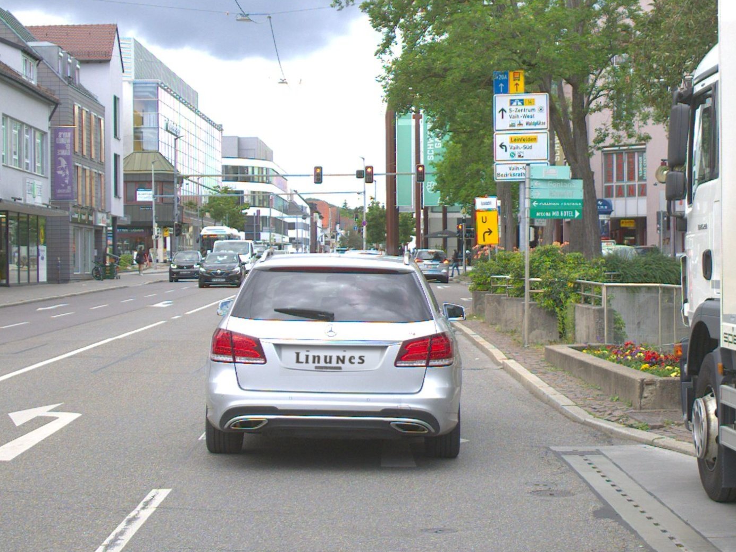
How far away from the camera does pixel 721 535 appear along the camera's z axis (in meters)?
9.84

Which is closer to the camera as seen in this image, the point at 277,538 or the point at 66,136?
the point at 277,538

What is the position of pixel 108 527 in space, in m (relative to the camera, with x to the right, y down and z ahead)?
(-1.40, 1.34, 9.80)

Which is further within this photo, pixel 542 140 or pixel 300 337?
pixel 542 140

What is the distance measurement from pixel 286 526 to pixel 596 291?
17.9 metres

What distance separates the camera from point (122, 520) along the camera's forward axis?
1000 cm

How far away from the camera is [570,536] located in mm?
9747

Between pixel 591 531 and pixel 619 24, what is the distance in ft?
148

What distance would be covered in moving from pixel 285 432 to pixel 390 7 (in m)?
43.1

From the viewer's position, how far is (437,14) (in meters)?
57.1

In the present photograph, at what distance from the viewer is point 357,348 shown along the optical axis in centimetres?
1195

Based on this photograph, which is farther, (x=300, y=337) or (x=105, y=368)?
(x=105, y=368)

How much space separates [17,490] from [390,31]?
45.3 metres

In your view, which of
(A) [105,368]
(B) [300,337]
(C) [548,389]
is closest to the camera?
(B) [300,337]

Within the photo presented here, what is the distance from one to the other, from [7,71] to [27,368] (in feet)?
149

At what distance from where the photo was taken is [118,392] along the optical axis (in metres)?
19.1

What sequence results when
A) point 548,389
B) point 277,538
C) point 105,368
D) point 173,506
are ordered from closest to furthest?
point 277,538 → point 173,506 → point 548,389 → point 105,368

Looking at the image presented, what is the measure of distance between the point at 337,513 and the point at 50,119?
6665cm

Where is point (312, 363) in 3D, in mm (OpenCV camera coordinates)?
(-364, 576, 12042)

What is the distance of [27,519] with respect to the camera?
10039 mm

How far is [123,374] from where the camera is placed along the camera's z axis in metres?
21.9

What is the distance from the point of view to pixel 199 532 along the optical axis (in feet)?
32.0

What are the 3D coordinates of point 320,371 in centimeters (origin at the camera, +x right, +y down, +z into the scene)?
(-31, 63, 1195)
